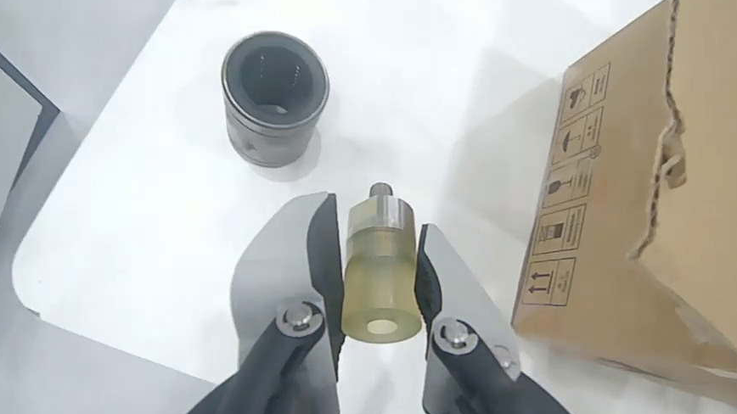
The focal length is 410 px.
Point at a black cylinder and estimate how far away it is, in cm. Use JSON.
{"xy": [275, 83], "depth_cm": 21.2}
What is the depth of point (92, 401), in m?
0.708
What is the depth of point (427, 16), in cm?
31.2
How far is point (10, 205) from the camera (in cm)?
69.6
